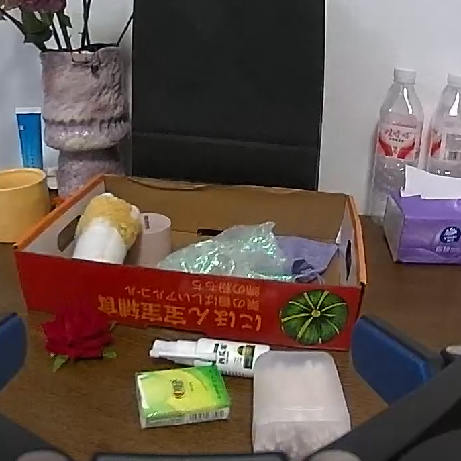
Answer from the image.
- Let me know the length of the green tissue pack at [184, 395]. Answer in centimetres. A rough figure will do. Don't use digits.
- seven centimetres
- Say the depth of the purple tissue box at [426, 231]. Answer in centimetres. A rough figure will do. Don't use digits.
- fifty-five centimetres
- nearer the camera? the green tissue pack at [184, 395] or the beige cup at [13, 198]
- the green tissue pack
